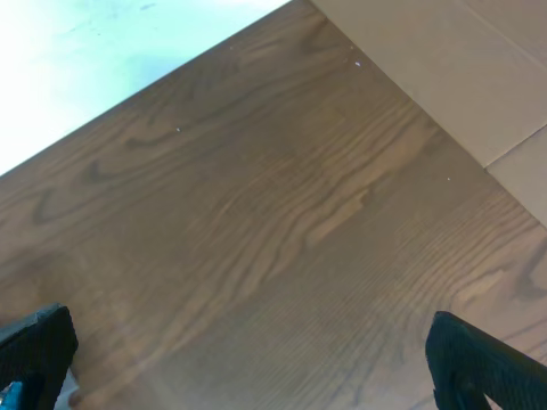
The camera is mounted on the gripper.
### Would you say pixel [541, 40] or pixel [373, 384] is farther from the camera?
pixel [541, 40]

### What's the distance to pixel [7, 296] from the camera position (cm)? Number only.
46.3

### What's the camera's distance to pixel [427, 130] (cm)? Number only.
57.0

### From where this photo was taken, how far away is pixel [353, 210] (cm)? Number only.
52.4

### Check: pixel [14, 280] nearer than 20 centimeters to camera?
No

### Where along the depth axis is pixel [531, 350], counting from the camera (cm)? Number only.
47.8

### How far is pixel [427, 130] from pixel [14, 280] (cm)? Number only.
62.6

